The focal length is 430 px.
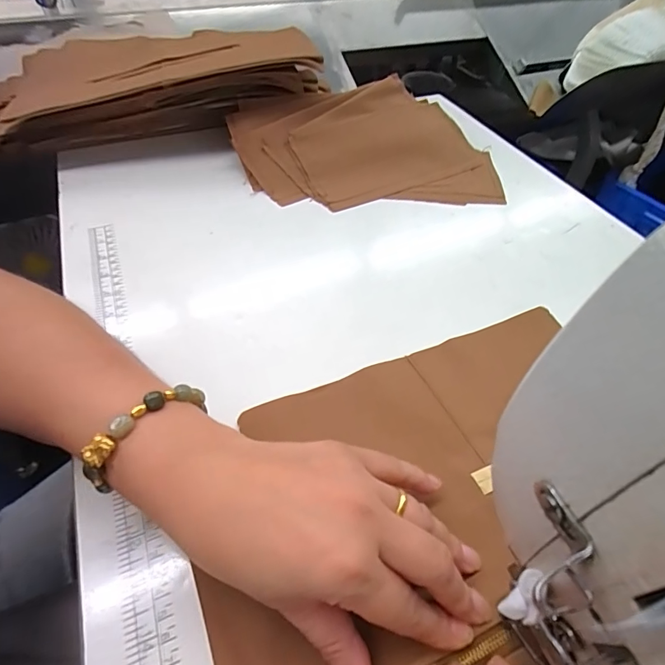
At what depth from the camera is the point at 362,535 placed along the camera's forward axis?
17.9 centimetres

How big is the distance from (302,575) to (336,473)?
4.5 cm

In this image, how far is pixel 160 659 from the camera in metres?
0.20

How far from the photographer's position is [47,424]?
0.721 feet

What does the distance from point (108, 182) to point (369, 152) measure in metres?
0.29

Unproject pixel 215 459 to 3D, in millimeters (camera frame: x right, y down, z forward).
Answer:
(-56, 60, 205)

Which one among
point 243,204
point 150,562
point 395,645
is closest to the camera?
point 395,645

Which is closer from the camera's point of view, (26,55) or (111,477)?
(111,477)

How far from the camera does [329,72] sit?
77.6 centimetres

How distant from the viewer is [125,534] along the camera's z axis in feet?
0.78

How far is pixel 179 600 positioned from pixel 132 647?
27 mm

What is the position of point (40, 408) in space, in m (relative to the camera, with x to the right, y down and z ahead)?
(-0.149, 0.039, 0.220)

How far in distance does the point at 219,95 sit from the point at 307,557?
1.637ft

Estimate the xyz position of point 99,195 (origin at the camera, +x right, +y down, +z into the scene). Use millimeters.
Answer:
(-243, -144, 448)

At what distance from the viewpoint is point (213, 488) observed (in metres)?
0.20

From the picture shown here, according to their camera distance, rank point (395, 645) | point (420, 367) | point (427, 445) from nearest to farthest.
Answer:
point (395, 645) < point (427, 445) < point (420, 367)

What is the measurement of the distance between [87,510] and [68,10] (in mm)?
813

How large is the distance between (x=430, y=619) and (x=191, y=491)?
4.92 inches

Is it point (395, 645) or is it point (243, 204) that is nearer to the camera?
point (395, 645)

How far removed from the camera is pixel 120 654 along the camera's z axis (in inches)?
8.05

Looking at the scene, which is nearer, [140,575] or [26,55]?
[140,575]

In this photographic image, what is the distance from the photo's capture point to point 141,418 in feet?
0.70

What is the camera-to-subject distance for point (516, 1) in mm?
975
